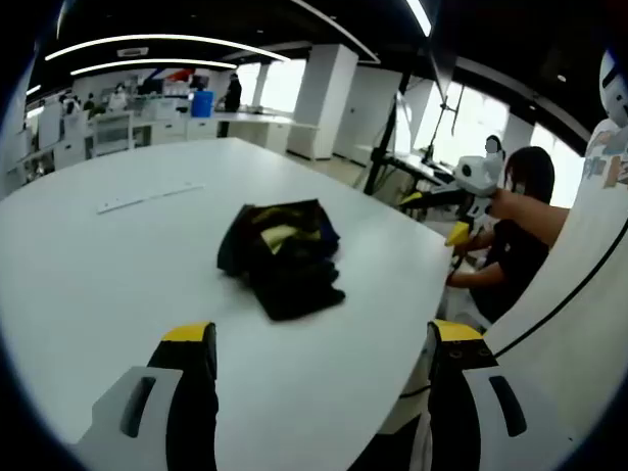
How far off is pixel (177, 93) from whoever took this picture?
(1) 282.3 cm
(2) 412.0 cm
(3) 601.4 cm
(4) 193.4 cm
2
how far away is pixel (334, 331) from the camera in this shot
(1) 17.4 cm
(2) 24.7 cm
2
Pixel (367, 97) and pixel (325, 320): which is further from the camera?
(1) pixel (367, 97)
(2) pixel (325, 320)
1
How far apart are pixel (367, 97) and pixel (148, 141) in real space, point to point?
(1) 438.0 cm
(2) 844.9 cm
1
